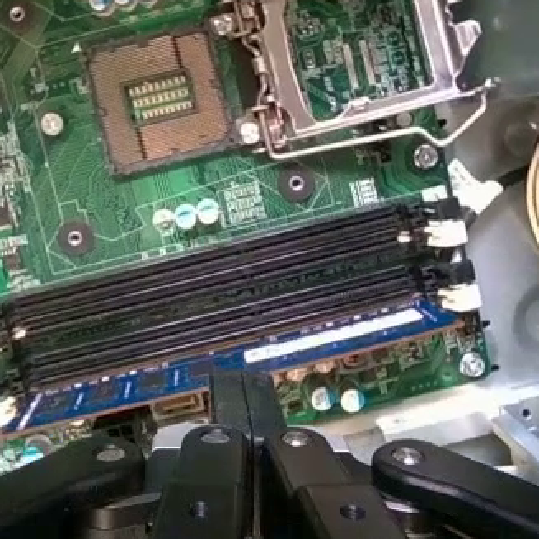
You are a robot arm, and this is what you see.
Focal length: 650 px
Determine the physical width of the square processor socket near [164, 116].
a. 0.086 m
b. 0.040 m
b.
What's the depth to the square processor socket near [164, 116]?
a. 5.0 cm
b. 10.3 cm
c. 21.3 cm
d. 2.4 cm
c.
